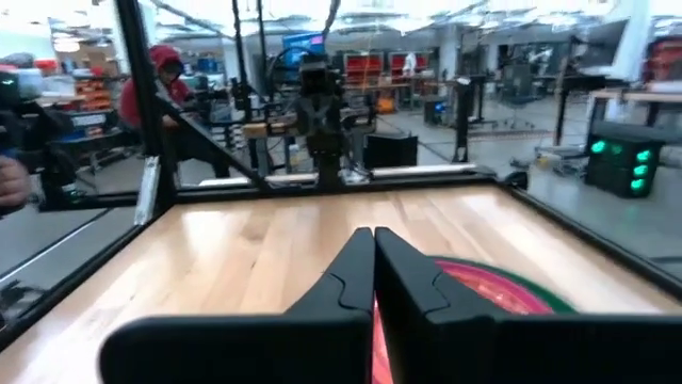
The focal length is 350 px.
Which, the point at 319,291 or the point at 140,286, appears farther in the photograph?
the point at 140,286

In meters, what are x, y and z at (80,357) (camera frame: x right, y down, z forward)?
(-0.253, 0.161, 0.334)

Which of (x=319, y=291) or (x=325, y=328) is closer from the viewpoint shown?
(x=325, y=328)

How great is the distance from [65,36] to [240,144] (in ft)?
11.392

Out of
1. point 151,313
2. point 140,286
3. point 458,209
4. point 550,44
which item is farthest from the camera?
point 550,44

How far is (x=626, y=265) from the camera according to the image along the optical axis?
0.434 metres

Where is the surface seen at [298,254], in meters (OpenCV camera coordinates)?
(-0.061, 0.091, 0.516)

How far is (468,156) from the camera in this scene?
13.066 feet

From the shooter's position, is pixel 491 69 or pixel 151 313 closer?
pixel 151 313

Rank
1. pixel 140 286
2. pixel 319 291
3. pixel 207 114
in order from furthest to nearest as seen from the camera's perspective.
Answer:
1. pixel 207 114
2. pixel 140 286
3. pixel 319 291

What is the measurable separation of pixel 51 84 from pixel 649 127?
5.738 m

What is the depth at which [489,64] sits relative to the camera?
187.38 inches

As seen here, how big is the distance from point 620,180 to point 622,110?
82.3 cm

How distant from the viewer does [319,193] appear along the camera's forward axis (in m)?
0.770

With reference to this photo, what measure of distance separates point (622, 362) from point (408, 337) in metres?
0.041

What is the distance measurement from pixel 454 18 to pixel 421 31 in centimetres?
45.7

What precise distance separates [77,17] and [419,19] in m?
4.194

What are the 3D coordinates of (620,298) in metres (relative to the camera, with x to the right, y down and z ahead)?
(0.307, 0.115, 0.375)

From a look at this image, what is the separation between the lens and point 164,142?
0.724 metres

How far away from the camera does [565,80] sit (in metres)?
3.523

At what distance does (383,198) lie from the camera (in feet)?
2.383

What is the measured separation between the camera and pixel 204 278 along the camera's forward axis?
18.27 inches

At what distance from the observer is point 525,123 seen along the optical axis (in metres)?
4.716
